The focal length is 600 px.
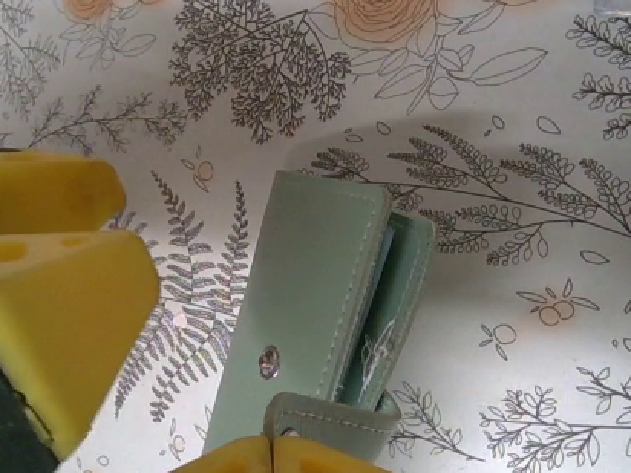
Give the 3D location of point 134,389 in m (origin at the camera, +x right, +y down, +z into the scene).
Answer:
(-0.074, 0.063, 0.238)

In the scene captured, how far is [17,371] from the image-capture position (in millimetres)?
88

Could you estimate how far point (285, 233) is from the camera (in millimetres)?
161

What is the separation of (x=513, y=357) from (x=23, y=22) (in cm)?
27.1

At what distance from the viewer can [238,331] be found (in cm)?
17.8

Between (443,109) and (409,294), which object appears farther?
(443,109)

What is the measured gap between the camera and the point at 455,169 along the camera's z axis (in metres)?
0.178

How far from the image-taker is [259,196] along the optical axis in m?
0.211

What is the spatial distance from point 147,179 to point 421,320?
0.125 metres

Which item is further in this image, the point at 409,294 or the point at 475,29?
the point at 475,29

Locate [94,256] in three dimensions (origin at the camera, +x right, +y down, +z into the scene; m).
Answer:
(-0.038, 0.003, 0.101)

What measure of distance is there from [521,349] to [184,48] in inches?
6.46

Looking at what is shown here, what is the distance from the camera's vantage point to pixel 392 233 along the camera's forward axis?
5.56 inches

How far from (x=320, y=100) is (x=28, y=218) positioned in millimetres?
100

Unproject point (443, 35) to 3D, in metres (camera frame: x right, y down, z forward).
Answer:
(0.038, -0.060, 0.182)

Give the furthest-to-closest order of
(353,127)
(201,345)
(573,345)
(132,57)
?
(132,57) > (201,345) > (353,127) > (573,345)

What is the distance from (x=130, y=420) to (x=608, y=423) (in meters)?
0.173

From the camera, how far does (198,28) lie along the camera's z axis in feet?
0.753

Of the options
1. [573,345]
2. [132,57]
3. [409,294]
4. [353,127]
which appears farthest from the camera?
[132,57]

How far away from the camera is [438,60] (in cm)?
18.2

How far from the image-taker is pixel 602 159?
160 millimetres

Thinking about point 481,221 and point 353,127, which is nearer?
point 481,221

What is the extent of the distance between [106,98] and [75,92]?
0.073ft
